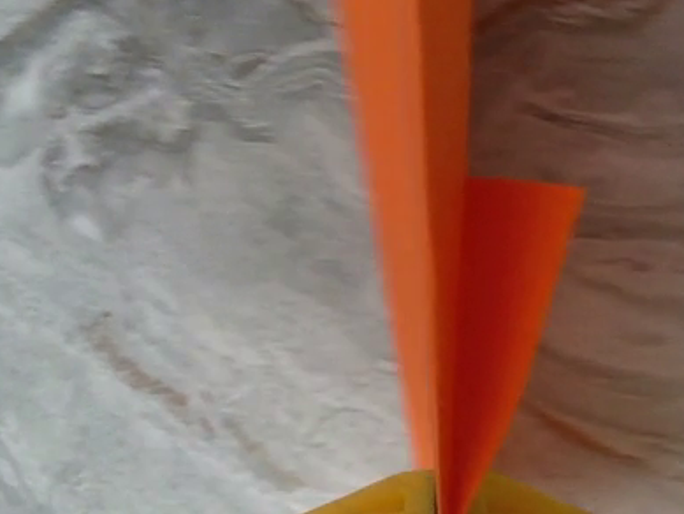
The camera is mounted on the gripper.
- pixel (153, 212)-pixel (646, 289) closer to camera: pixel (646, 289)
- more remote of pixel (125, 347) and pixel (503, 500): pixel (125, 347)
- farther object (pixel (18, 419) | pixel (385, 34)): pixel (18, 419)
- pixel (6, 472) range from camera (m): 0.349
